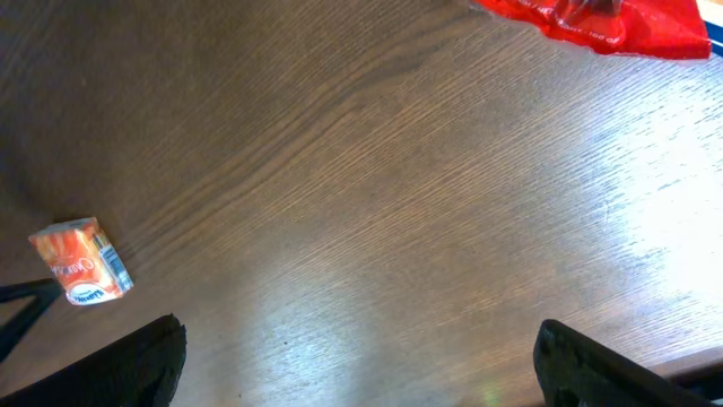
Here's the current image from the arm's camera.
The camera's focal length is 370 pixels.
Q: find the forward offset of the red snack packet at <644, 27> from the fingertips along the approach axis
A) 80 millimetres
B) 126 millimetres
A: A)
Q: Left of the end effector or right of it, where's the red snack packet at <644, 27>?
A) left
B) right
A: B)
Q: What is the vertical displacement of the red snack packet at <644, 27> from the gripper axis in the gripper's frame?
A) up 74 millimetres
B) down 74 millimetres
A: A)
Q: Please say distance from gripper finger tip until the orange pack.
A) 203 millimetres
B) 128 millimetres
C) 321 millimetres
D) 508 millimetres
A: C)
